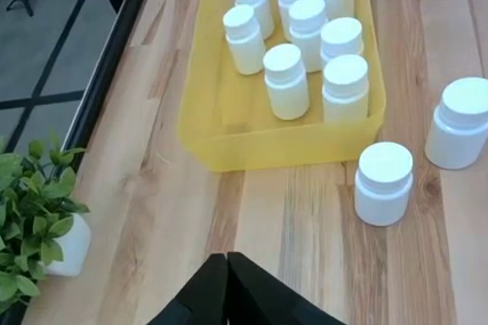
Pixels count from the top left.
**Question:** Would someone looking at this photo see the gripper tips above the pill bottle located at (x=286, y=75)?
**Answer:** no

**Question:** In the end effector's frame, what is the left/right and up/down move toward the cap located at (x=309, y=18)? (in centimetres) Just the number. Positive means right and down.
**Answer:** 9.9, -10.5

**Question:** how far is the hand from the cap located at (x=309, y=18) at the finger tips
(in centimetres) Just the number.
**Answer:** 33.7

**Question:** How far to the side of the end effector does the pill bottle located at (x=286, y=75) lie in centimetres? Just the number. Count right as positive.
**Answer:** 7.3

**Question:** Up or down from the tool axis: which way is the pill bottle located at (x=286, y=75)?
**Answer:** up

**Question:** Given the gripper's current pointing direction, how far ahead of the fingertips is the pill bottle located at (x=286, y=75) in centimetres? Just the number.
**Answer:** 26.9

